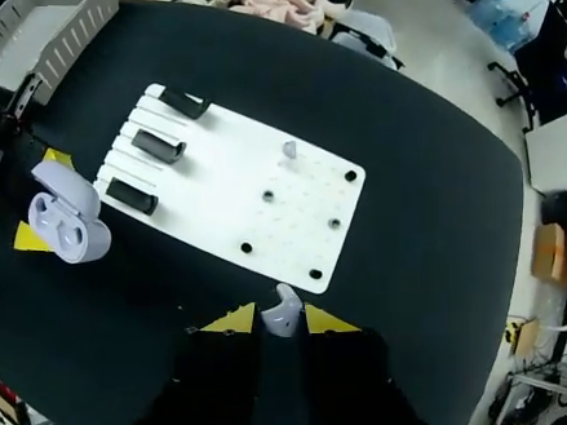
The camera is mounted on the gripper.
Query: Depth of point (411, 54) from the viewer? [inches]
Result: ~54.1 inches
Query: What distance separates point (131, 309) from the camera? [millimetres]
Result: ~263 millimetres
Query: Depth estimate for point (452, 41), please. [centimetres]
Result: ~149.9 centimetres
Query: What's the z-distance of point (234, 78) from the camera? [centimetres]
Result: ~32.2 centimetres
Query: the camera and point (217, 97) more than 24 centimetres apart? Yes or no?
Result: yes
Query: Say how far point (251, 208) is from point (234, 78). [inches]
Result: ~6.9 inches
